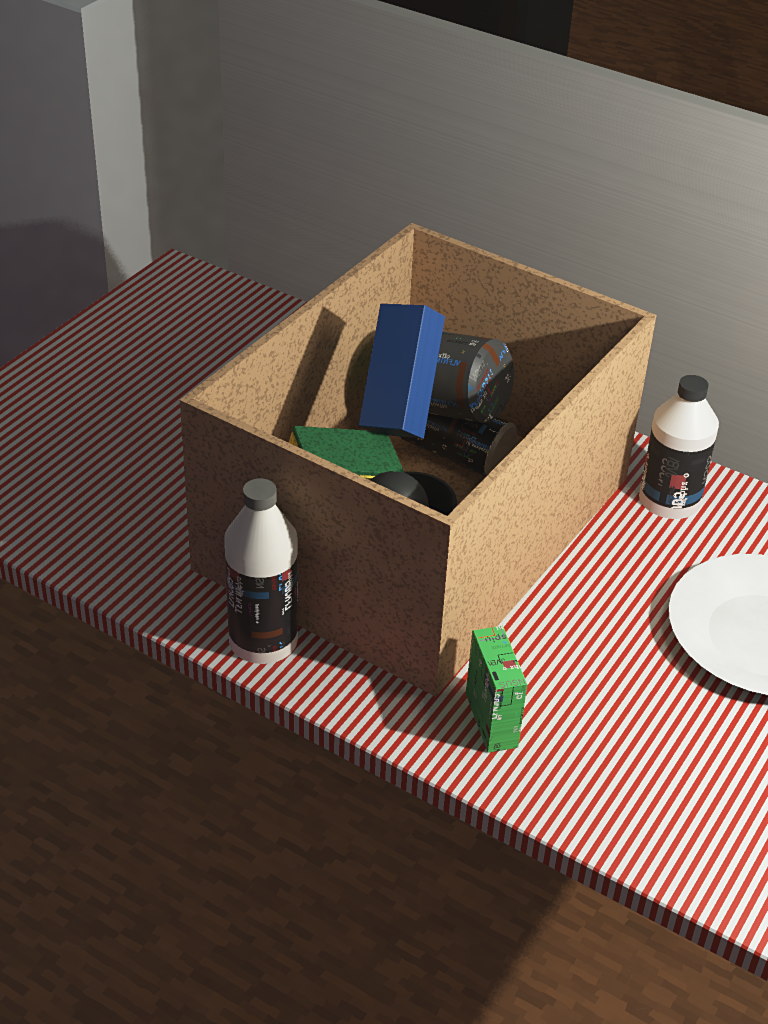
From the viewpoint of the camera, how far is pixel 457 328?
1736mm

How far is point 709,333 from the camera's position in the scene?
1825 millimetres

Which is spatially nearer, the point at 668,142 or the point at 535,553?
the point at 535,553

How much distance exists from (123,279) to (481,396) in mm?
925

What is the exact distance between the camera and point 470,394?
159.4 centimetres

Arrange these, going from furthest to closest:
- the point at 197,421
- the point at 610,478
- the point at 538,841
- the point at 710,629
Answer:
the point at 610,478 > the point at 710,629 > the point at 197,421 > the point at 538,841

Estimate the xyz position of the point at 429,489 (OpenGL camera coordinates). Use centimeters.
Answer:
(4.6, 2.3, -154.6)

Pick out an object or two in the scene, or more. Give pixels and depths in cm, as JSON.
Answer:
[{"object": "bottle", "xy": [261, 578], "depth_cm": 142.0}]

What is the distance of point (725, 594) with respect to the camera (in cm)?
158.3

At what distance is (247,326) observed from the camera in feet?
6.309

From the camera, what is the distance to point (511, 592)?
1.541 metres

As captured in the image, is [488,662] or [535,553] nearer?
[488,662]

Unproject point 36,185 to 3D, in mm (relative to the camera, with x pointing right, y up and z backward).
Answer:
(-515, 484, -2282)

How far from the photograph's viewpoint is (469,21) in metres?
3.483

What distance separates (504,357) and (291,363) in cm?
22.8

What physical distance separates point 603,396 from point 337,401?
315mm

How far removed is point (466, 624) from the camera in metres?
1.464

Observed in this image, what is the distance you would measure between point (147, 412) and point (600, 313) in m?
0.538
